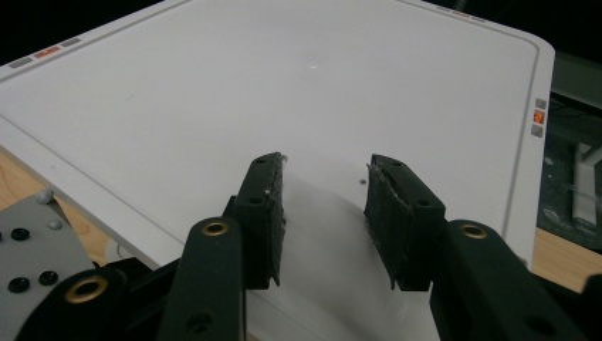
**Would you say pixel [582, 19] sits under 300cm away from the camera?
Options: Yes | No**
Yes

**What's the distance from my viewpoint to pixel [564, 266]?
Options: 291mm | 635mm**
291mm

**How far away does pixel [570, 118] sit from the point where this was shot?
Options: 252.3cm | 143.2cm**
143.2cm

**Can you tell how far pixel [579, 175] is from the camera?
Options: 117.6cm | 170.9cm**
117.6cm

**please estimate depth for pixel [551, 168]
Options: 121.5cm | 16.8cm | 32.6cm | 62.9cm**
121.5cm

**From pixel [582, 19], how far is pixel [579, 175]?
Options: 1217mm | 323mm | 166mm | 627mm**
627mm

